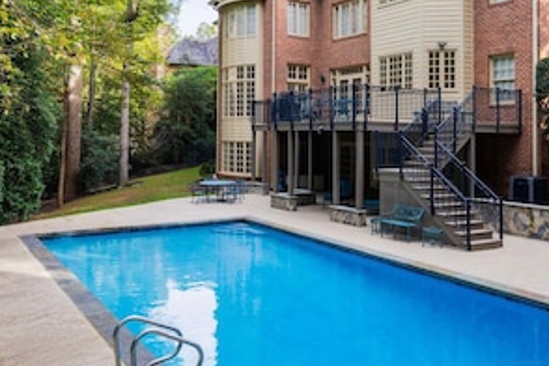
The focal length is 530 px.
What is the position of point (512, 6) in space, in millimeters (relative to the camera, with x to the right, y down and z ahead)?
(6856, -5081, 14040)

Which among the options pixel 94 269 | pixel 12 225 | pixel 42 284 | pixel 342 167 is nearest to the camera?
pixel 42 284

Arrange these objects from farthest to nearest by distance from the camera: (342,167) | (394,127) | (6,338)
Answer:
(342,167), (394,127), (6,338)

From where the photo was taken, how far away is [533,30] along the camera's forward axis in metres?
13.5

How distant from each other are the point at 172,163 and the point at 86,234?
1629cm

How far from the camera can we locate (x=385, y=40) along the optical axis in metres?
16.9

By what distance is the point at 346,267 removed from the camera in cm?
1059

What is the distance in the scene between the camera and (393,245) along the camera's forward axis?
11.1 m

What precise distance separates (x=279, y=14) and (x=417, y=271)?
14.3 metres

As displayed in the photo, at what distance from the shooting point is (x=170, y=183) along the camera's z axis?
2444 centimetres

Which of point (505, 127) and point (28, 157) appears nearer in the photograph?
point (505, 127)

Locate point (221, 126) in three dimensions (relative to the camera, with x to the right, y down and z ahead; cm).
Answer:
(-218, -258, 2354)

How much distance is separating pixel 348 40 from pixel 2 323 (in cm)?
1567

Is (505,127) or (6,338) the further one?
(505,127)

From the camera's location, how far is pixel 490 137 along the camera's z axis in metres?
15.3

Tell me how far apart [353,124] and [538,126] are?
5184 millimetres

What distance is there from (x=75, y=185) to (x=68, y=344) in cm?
1895

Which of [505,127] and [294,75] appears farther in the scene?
[294,75]

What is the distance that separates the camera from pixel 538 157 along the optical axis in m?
13.7

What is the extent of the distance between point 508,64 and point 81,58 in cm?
1249

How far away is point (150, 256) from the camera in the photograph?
40.3 ft

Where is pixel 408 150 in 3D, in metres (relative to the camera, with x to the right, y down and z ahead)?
(3.55, -0.88, 13.46)

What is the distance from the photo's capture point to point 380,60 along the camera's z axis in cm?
1733
